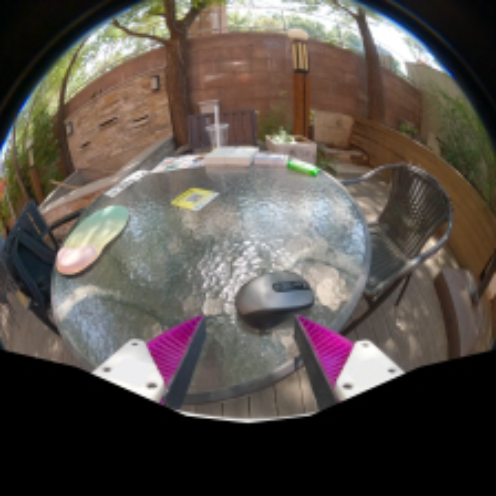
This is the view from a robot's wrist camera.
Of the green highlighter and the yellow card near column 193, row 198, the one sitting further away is the green highlighter.
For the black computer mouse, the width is 2.1 inches.
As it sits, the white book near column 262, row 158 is 0.7 inches tall.
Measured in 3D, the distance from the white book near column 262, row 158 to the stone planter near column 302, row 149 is 52.8 inches.
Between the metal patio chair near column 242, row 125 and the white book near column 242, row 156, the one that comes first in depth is the white book.
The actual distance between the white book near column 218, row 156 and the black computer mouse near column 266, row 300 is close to 20.3 inches.
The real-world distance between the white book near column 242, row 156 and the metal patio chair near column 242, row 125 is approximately 31.2 inches.
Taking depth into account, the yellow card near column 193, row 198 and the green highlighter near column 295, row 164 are 12.1 inches apart.
